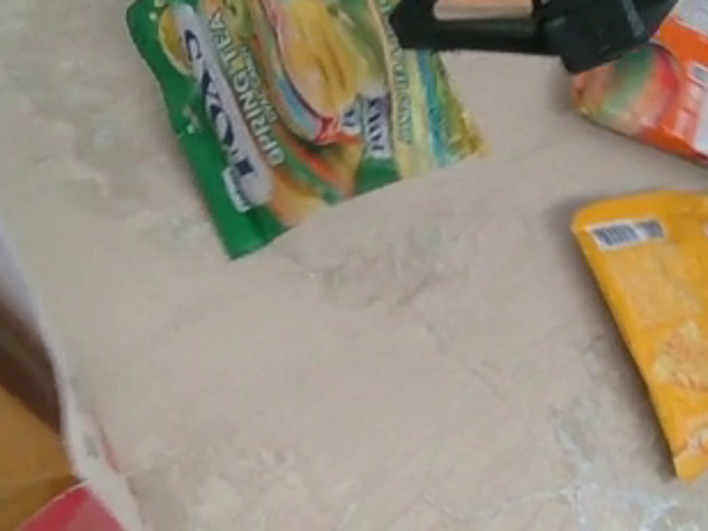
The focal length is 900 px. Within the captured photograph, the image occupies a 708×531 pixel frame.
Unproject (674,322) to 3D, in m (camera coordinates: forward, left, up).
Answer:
(0.463, -0.169, -0.030)

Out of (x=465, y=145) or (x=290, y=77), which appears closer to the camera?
(x=465, y=145)

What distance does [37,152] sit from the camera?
0.460 meters

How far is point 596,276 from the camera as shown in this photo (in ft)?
1.538

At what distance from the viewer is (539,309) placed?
47.3 centimetres

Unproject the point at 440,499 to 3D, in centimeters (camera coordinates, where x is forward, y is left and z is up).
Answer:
(42.3, -4.1, -11.2)

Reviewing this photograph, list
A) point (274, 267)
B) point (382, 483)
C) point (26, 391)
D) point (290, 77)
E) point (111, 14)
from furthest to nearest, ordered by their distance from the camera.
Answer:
point (111, 14) > point (274, 267) > point (382, 483) > point (290, 77) > point (26, 391)

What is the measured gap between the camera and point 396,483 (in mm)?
423

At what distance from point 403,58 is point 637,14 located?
114 millimetres

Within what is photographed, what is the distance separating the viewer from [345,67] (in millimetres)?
379

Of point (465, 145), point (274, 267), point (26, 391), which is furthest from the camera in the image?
point (274, 267)

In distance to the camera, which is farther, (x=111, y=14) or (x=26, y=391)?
(x=111, y=14)

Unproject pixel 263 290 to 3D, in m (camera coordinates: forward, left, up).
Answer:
(0.451, 0.045, -0.013)

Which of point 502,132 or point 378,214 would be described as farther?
point 502,132

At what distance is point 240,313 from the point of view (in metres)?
0.444

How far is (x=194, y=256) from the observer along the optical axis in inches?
17.81

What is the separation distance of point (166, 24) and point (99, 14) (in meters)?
0.074

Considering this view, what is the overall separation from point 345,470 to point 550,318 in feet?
0.451

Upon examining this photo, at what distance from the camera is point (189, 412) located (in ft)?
1.379

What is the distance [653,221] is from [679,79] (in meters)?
0.093

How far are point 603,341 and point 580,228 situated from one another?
0.202 feet

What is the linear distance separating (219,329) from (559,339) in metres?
0.176

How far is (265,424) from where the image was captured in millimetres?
424
